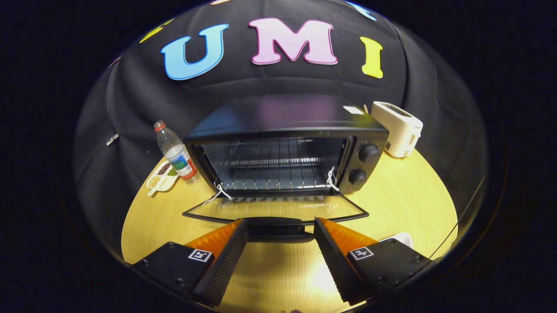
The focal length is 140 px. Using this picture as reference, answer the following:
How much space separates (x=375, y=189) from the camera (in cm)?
29.3

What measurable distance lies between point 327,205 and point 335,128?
19.5 cm

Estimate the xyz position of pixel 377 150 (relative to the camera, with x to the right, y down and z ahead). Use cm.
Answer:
(15.2, -1.5, 18.8)

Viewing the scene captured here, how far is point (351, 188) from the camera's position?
268mm

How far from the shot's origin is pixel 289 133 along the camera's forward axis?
0.586 ft

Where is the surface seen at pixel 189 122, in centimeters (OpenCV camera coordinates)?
(-47.3, -21.1, 57.8)

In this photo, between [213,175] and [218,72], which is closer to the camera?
[213,175]

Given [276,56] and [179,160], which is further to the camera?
[276,56]

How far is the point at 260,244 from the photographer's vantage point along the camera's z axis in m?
0.218

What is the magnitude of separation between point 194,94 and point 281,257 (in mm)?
739

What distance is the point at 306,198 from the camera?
0.297 m

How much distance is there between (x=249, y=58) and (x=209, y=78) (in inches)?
7.78

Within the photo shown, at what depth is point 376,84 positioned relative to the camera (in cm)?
52.2

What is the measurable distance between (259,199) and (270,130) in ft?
0.603

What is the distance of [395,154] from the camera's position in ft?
1.270

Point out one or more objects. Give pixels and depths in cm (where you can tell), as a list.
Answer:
- round wooden table [404,200]
- black toaster oven [287,143]
- wire rack [270,167]
- small cream dish [162,177]
- clear water bottle [176,152]
- white pop-up toaster [399,128]: 33.9 cm

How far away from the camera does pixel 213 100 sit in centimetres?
52.5

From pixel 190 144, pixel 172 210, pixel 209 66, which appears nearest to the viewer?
pixel 190 144
